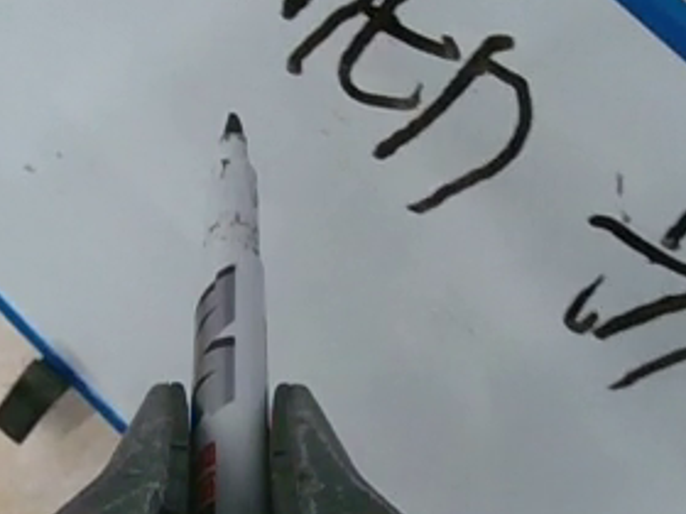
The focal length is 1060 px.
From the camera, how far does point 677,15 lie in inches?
7.16

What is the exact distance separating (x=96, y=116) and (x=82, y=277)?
0.052 meters

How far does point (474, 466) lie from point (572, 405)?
1.35 inches

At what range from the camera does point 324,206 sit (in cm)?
23.9

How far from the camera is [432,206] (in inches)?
8.89

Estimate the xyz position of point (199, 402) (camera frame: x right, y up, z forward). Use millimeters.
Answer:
(-17, -17, 126)

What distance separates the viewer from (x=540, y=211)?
0.214m

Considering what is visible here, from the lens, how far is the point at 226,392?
130mm

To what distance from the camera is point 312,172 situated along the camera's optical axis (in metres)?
0.235

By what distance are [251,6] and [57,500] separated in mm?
197

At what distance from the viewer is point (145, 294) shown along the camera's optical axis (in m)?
0.283

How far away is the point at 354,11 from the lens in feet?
0.679

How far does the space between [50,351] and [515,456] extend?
0.475ft

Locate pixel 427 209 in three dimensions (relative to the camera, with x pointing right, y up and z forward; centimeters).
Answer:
(1.7, 1.0, 22.7)

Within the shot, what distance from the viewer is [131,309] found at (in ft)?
0.945

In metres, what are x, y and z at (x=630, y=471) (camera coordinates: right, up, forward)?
(0.062, -0.046, 0.233)
